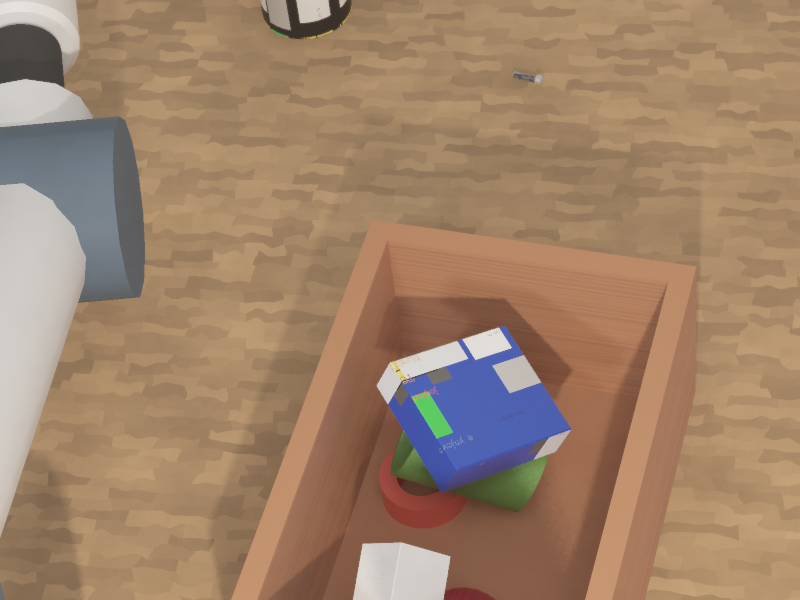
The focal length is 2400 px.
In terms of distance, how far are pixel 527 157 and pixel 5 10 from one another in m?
0.404

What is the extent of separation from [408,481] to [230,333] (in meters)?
0.174

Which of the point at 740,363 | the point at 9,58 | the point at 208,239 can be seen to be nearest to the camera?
the point at 9,58

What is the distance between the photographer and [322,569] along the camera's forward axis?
141.7cm

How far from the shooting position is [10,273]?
123.2 cm

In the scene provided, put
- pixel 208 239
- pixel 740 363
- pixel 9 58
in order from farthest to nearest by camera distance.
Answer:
pixel 208 239 → pixel 740 363 → pixel 9 58

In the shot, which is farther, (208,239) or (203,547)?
(208,239)

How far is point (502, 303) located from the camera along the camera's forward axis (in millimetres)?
1470

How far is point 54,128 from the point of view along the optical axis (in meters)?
1.332

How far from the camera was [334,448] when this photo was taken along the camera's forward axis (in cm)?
140.3

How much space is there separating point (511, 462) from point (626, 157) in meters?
0.339

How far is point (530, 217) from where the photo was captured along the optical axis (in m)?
1.616

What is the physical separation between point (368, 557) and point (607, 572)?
13.2 cm

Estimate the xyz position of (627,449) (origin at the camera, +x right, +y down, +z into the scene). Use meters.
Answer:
(0.127, 0.083, 1.335)

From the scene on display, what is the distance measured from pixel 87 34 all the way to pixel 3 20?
353mm

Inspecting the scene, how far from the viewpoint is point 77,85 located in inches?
68.42

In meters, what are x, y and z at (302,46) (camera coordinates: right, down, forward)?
(-0.071, -0.184, 1.743)

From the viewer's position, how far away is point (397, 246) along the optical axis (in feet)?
4.773

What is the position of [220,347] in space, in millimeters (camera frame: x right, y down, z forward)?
(-117, 31, 1566)

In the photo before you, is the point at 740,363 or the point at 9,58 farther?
the point at 740,363

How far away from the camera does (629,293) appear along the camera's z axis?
1.430 metres

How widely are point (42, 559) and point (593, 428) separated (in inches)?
13.74
